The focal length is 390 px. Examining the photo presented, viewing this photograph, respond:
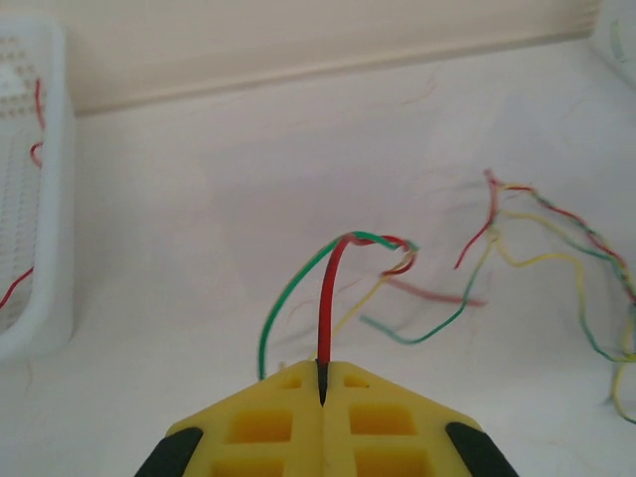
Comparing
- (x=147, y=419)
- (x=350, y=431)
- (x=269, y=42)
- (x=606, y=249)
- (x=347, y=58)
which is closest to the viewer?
(x=350, y=431)

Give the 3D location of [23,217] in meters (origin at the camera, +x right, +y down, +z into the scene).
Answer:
(-0.290, -0.020, 0.380)

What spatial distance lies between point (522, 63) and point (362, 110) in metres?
0.244

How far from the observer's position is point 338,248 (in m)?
0.371

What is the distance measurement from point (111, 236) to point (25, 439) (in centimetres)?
17.8

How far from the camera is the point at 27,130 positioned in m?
0.433

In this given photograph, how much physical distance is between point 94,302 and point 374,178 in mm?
296

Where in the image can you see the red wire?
(325, 309)

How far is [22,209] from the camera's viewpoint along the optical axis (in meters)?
0.385

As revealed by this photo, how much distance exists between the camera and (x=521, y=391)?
31.6 centimetres

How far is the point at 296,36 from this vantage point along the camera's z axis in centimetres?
47.8

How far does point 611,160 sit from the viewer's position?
442mm

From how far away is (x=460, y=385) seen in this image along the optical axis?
1.042 feet

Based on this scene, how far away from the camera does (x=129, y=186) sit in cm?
40.9

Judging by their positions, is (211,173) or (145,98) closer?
(211,173)

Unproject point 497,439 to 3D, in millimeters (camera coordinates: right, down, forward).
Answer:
(138, 155, 298)

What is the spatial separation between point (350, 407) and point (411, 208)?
35.0 centimetres

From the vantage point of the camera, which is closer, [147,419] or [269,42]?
[147,419]
